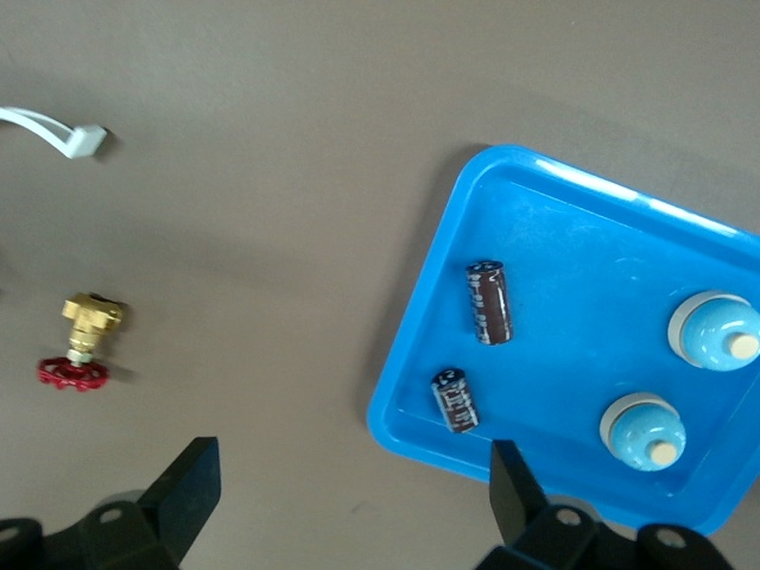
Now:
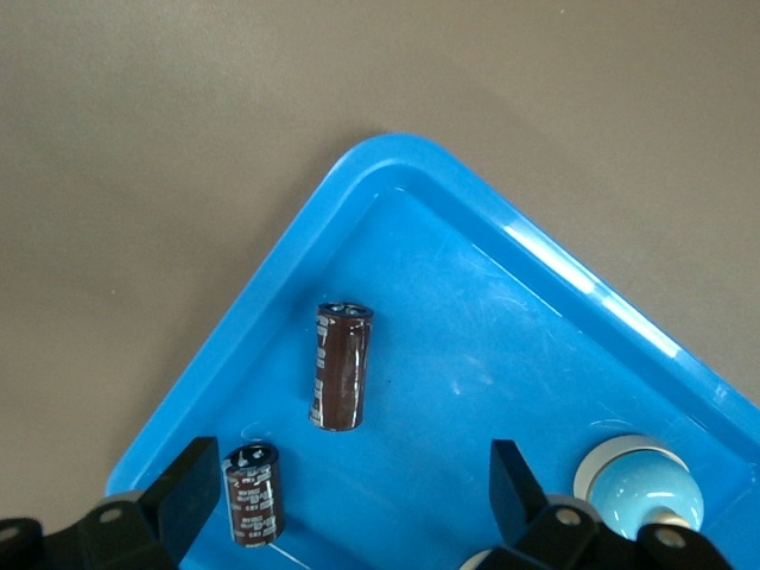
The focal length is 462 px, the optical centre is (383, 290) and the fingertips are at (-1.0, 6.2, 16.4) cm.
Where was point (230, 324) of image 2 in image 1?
[419, 296]
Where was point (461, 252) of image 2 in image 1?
[547, 206]
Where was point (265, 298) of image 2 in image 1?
[435, 276]
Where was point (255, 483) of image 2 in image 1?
[457, 391]
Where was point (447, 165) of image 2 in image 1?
[527, 156]
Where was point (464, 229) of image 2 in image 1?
[545, 190]
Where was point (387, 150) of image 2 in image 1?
[487, 160]
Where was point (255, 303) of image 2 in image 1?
[430, 280]
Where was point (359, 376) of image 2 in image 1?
[504, 306]
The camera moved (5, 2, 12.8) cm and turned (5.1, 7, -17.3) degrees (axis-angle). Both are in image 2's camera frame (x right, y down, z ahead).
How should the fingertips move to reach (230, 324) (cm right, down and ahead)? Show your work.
Same point in image 1: (419, 296)
Lens distortion: small
Without the rotation = (419, 296) rotated by (-5.1, -7, 17.3) degrees = (354, 339)
Shift in x = 354 - 230 = 124 px
Pixels from centre = 354 - 383 = -29 px
Depth = (focal length * move right - pixels from centre * move ahead) / shift = (462 * 5 - (-29) * 12.8) / 124 = (2310 - (-371.2)) / 124 = 2681.2 / 124 = 21.6 cm
Right of the camera = (x - centre x) * depth / focal length = (230 - 383) * 21.6 / 462 = -7.2 cm
Down from the camera = (y - centre y) * depth / focal length = (324 - 290) * 21.6 / 462 = 1.6 cm
Offset = (right, down, depth) - fingertips = (-7.2, 1.6, 21.6) - (-1.0, 6.2, 16.4) = (-6.2, -4.6, 5.2) cm
Between the fingers? no
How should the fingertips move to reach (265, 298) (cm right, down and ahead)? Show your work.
Same point in image 1: (435, 276)
Lens distortion: small
Without the rotation = (435, 276) rotated by (-5.1, -7, 17.3) degrees = (375, 324)
Shift in x = 375 - 265 = 110 px
Pixels from centre = 375 - 383 = -8 px
Depth = (focal length * move right - pixels from centre * move ahead) / shift = (462 * 5 - (-8) * 12.8) / 110 = (2310 - (-102.4)) / 110 = 2412.4 / 110 = 21.9 cm
Right of the camera = (x - centre x) * depth / focal length = (265 - 383) * 21.9 / 462 = -5.6 cm
Down from the camera = (y - centre y) * depth / focal length = (298 - 290) * 21.9 / 462 = 0.4 cm
Offset = (right, down, depth) - fingertips = (-5.6, 0.4, 21.9) - (-1.0, 6.2, 16.4) = (-4.6, -5.8, 5.5) cm
Between the fingers? no
